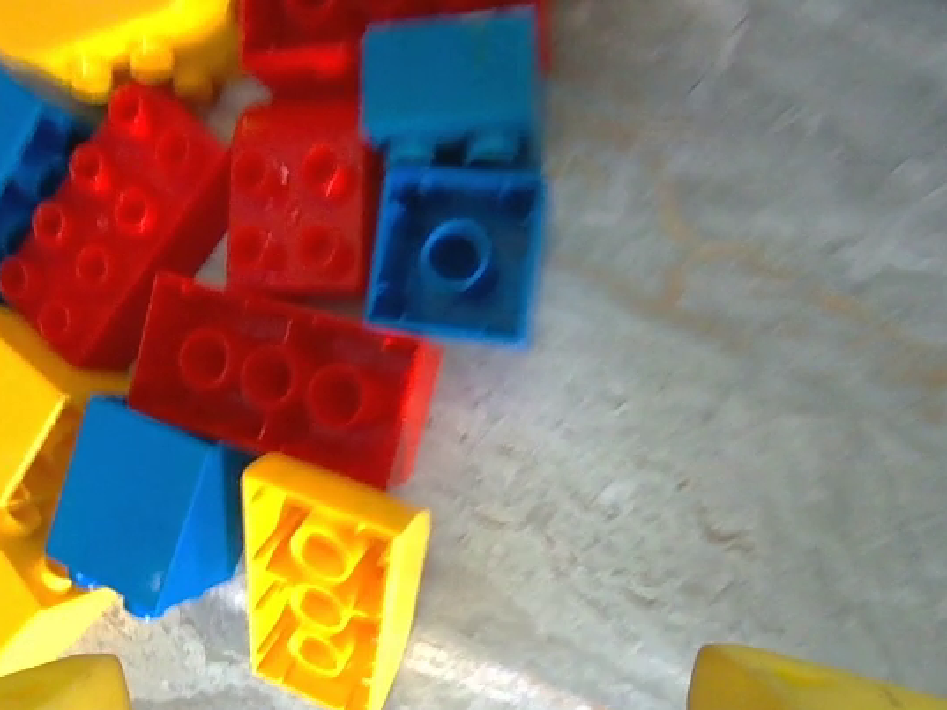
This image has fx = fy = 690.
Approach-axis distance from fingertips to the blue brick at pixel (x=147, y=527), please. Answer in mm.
51 mm

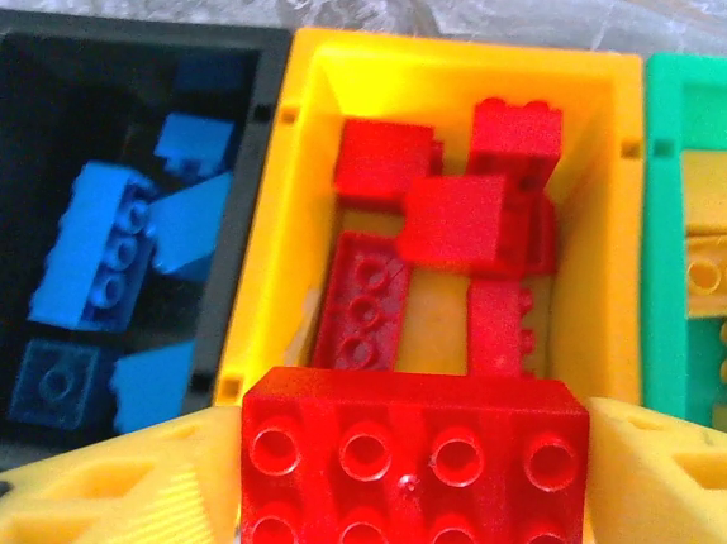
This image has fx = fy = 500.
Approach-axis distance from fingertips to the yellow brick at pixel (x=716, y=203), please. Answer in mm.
112 mm

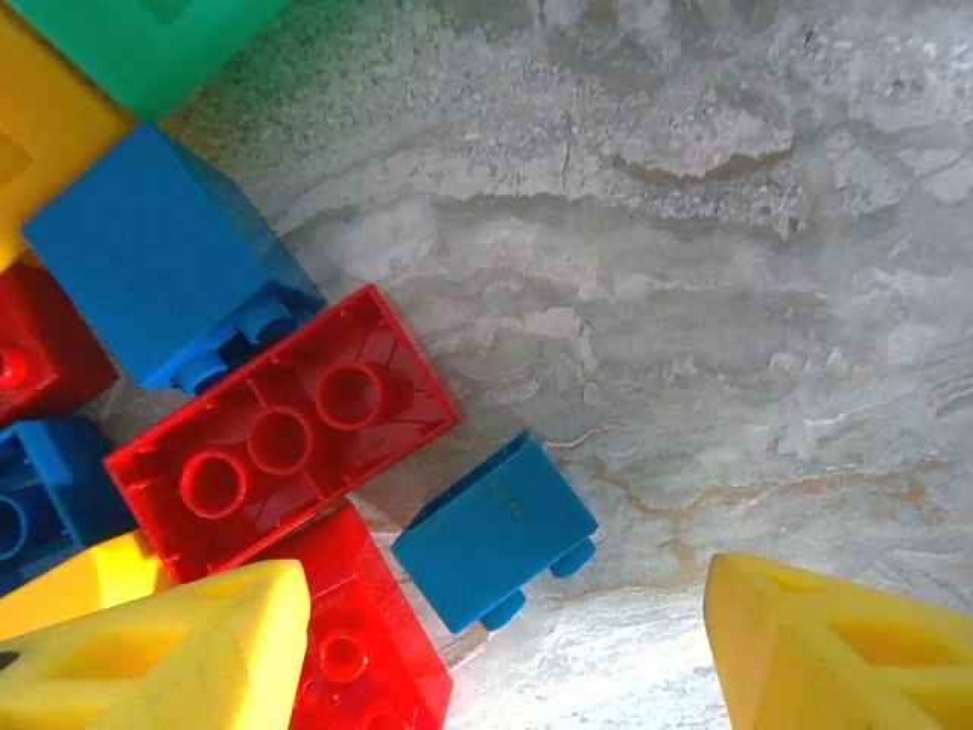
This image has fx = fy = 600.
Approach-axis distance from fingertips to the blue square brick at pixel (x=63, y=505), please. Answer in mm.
23 mm

